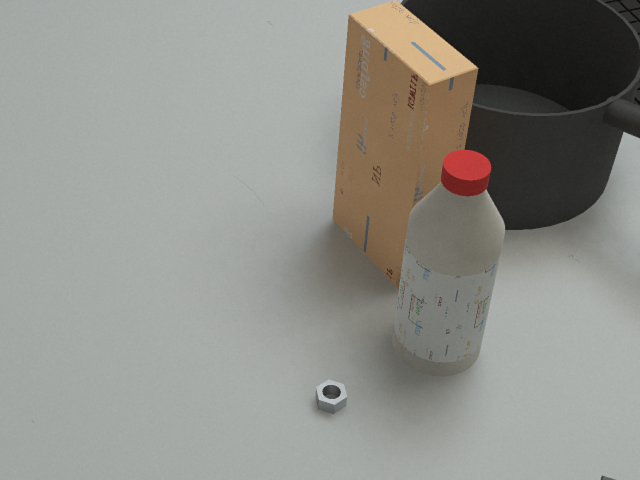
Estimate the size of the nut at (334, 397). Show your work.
Real size ≈ 2.1 cm
Opposite edges: (316, 392), (346, 401)
Size in pixels = √((346 - 316)² + (401 - 392)²) = 31 px
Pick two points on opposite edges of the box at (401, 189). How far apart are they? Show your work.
Real size ≈ 20.1 cm
Opposite edges: (394, 284), (415, 16)
Size in pixels = √((415 - 394)² + (284 - 16)²) = 269 px
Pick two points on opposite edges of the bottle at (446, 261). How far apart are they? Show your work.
Real size ≈ 6.0 cm
Opposite edges: (404, 253), (496, 272)
Size in pixels = √((496 - 404)² + (272 - 253)²) = 94 px
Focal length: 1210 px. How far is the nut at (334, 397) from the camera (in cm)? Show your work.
Depth = focal length · real size / size in pixels = 1210 · 2.1 / 31 = 82.0 cm
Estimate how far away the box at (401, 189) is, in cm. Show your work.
Depth = focal length · real size / size in pixels = 1210 · 20.1 / 269 = 90.4 cm
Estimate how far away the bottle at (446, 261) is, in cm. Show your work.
Depth = focal length · real size / size in pixels = 1210 · 6.0 / 94 = 77.2 cm
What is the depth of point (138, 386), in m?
0.825
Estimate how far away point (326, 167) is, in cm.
100.6
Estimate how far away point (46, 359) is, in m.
0.838
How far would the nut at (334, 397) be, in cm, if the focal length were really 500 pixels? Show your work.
Depth = focal length · real size / size in pixels = 500 · 2.1 / 31 = 33.9 cm
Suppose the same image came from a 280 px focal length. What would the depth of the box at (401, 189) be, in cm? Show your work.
Depth = focal length · real size / size in pixels = 280 · 20.1 / 269 = 20.9 cm
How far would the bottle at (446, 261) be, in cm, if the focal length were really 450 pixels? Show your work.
Depth = focal length · real size / size in pixels = 450 · 6.0 / 94 = 28.7 cm
